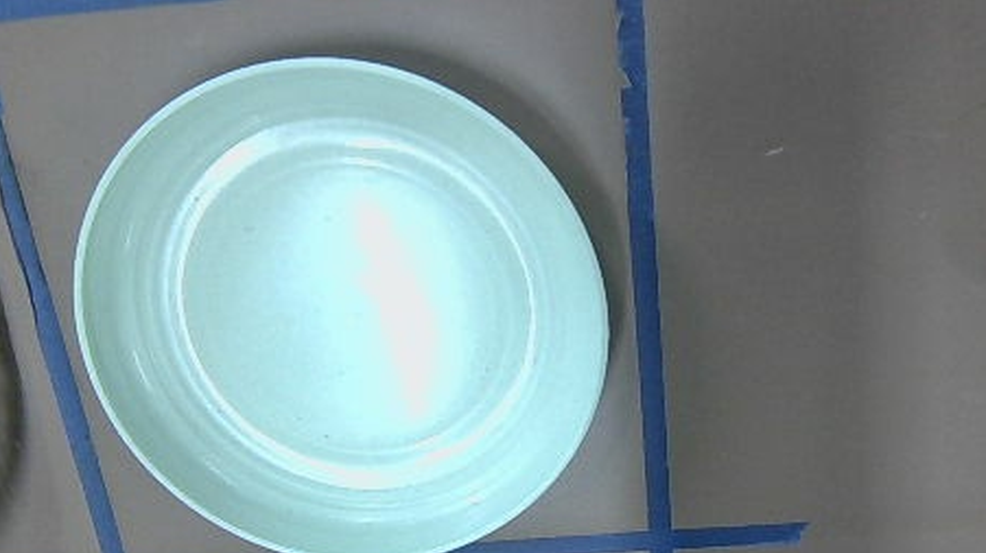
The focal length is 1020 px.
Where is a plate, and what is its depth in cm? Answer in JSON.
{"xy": [344, 331], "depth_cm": 39.8}
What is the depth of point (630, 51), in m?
0.366
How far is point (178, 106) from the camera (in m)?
0.349
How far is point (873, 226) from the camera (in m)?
0.389
